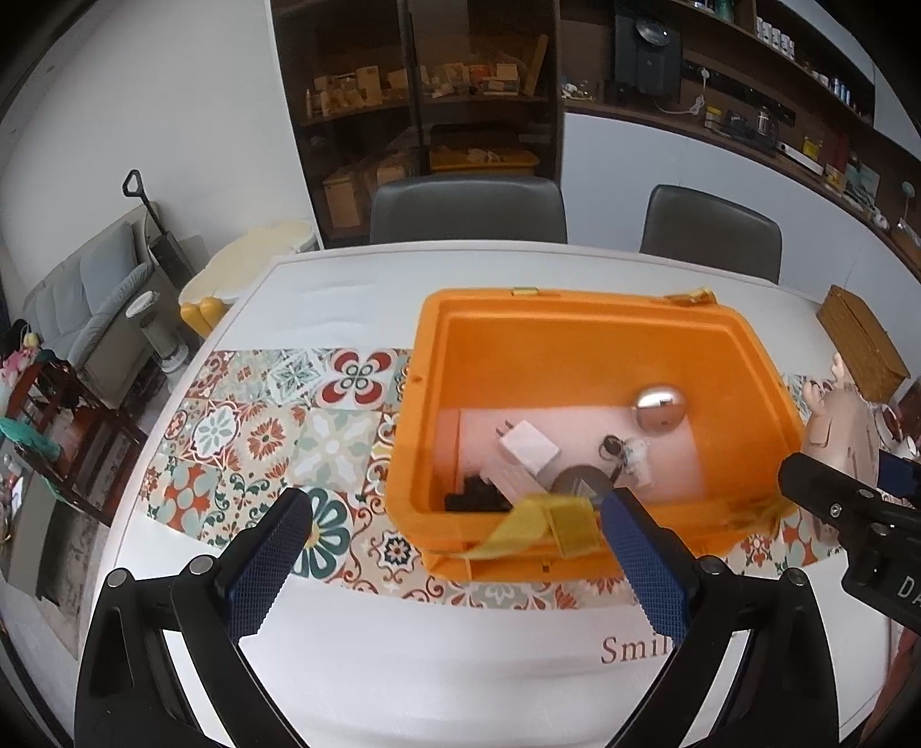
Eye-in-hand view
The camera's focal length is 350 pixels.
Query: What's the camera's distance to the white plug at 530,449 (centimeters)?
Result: 30.4 cm from the camera.
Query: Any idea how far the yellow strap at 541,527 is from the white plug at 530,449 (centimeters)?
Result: Somewhere around 15.7 cm.
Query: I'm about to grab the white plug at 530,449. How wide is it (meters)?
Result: Around 0.046 m, I'd say.
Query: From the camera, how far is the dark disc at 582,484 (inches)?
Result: Maybe 10.7 in.
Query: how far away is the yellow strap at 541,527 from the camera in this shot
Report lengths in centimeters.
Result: Depth: 15.0 cm.
